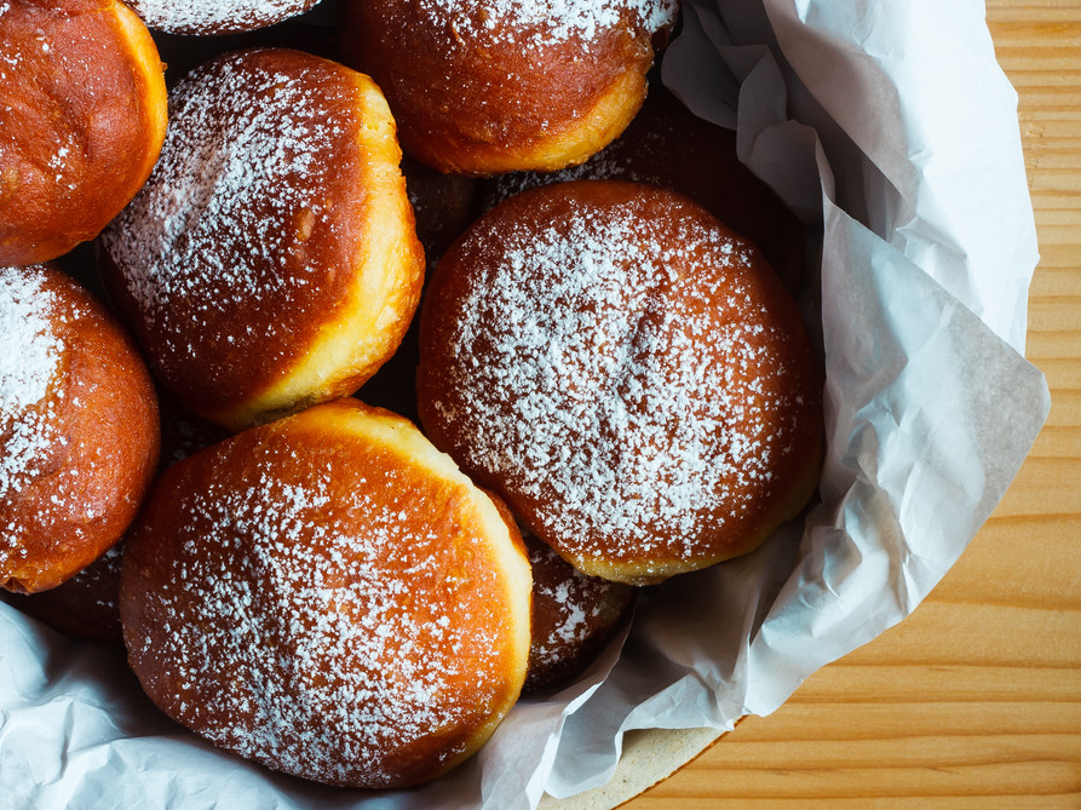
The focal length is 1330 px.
Planning a pinch grasp: is the golden brown donut near (329, 599) narrower than the 10 centimetres finger gap? yes
Where along the depth axis is the golden brown donut near (329, 599), counting from the camera, in centimetres? Digits only. 26.3
